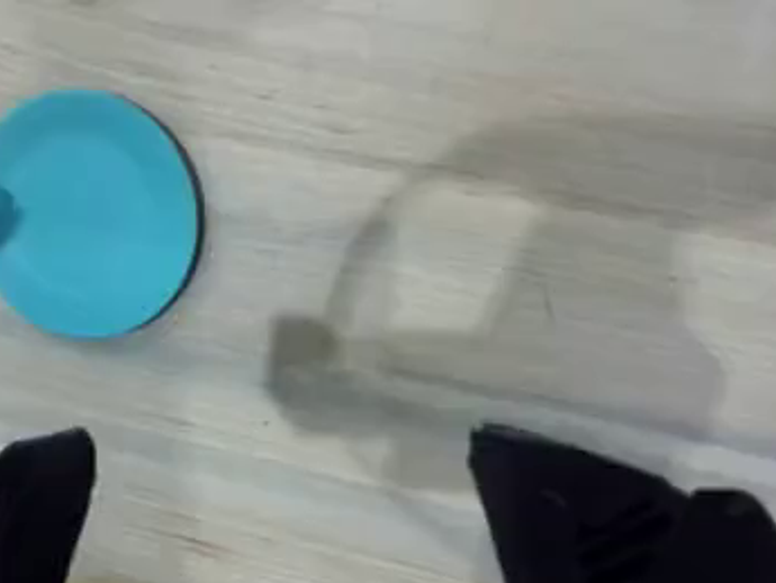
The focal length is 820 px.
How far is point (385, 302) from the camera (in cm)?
37.8
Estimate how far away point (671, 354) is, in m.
0.359
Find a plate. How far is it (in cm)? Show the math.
Pixel: (84, 214)
Edges: (85, 91), (85, 336)
Size in the image = 336 - 91 = 245 px
Real size ≈ 11.3 cm
Depth = focal length · real size / size in the image = 820 · 11.3 / 245 = 37.8 cm
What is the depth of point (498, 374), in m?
0.376
